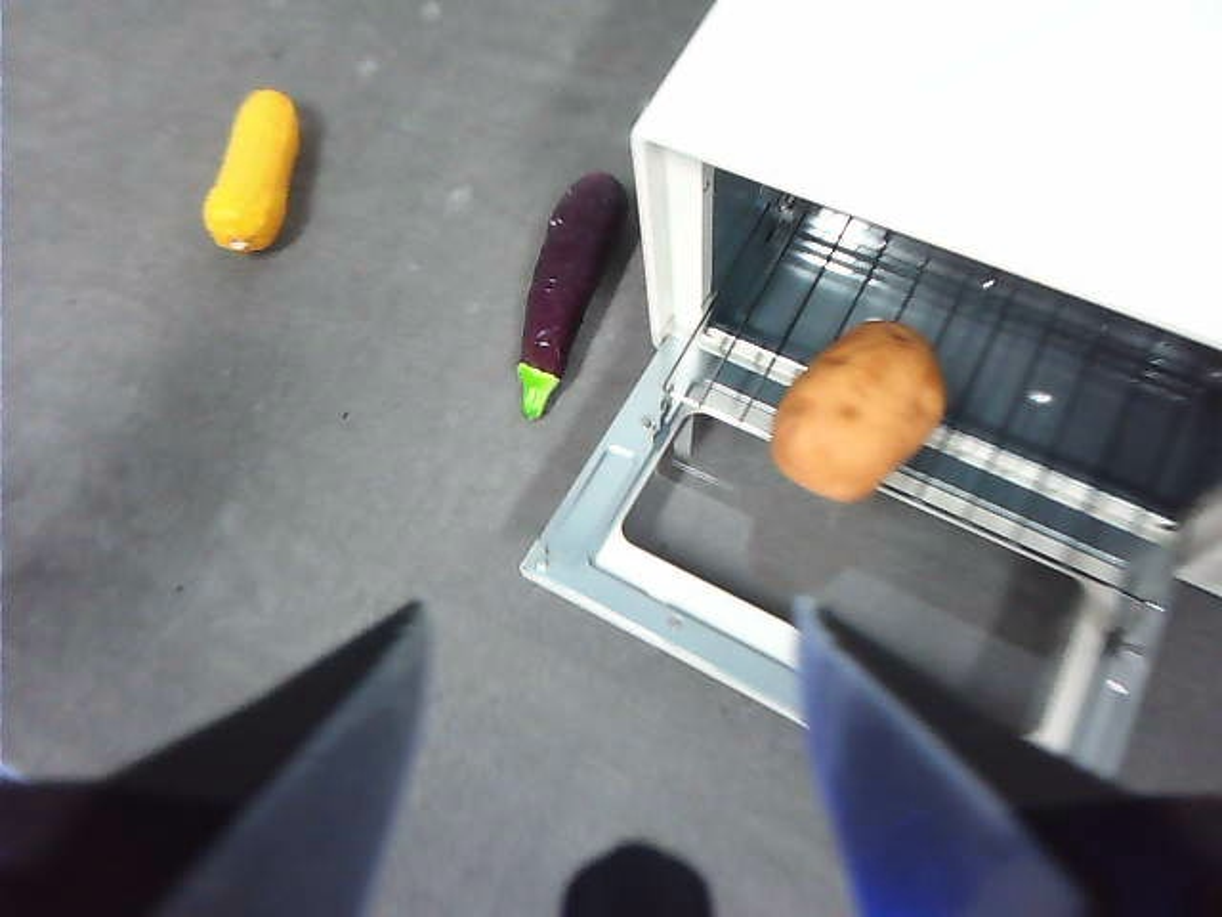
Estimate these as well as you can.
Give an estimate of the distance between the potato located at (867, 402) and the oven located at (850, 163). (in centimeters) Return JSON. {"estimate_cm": 9.6}
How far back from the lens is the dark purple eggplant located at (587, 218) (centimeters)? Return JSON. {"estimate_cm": 52.9}
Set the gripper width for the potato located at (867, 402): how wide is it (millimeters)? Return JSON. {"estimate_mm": 57}
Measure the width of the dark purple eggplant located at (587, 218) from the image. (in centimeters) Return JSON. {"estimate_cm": 3.5}
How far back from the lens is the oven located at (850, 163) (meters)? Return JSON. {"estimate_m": 0.330}
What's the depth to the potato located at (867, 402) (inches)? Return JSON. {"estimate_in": 14.2}
